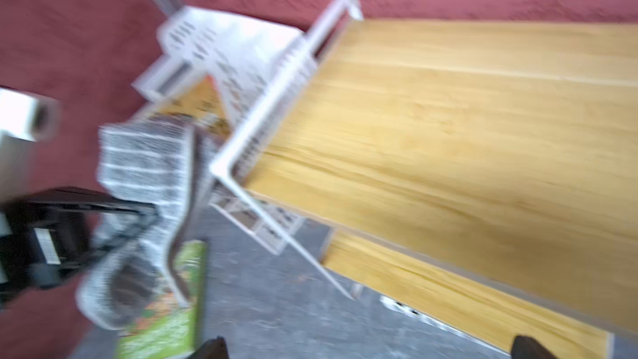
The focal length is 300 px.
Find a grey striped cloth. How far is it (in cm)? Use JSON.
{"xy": [156, 155], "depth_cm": 24.7}
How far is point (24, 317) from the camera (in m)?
0.562
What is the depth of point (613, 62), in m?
0.199
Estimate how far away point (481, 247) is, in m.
0.160
